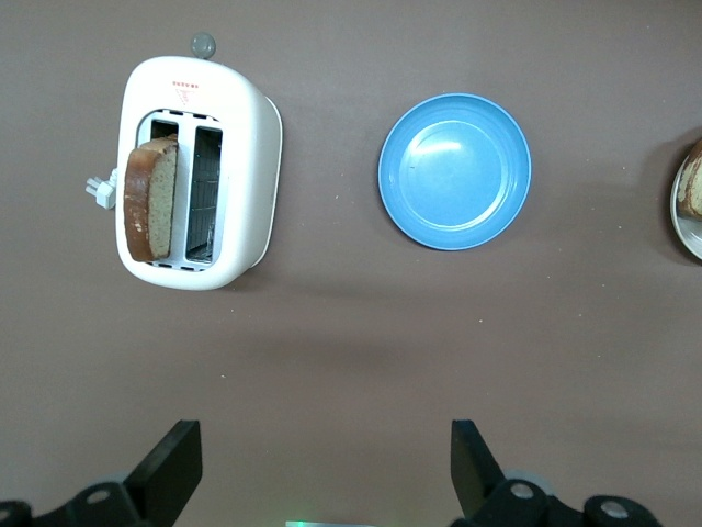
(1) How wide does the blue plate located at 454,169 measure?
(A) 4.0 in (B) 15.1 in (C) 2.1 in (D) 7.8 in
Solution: (D)
